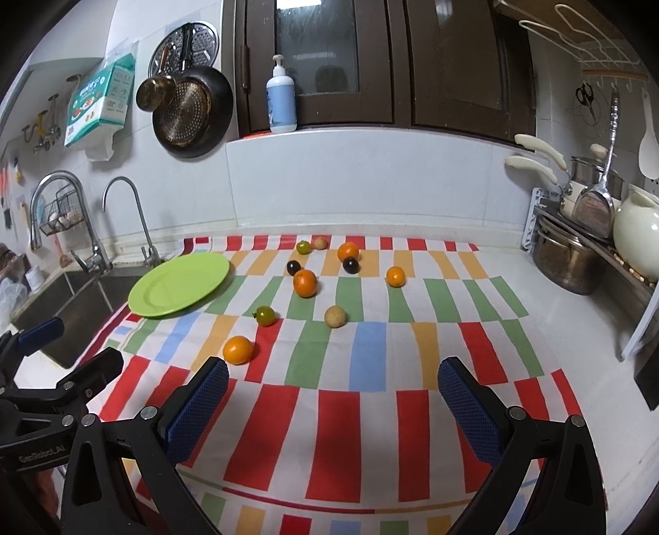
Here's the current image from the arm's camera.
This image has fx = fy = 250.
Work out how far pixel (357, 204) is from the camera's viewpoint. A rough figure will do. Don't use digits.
Twenty-one inches
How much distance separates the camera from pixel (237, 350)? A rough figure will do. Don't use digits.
Eleven inches
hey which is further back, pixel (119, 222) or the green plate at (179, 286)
Pixel (119, 222)
